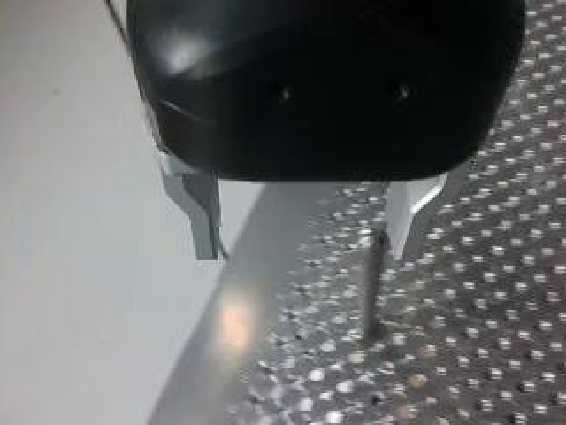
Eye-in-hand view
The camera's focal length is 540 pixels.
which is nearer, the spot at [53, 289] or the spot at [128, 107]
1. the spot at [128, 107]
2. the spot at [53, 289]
2.
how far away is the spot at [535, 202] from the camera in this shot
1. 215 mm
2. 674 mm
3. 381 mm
3.
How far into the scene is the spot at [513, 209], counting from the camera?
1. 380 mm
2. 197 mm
1.
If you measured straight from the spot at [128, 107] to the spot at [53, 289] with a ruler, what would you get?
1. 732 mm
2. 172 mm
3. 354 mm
2.
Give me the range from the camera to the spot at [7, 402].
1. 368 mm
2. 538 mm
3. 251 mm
1.
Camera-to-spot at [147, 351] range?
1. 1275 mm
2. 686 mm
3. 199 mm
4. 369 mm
4.
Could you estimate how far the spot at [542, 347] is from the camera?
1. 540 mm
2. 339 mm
2.
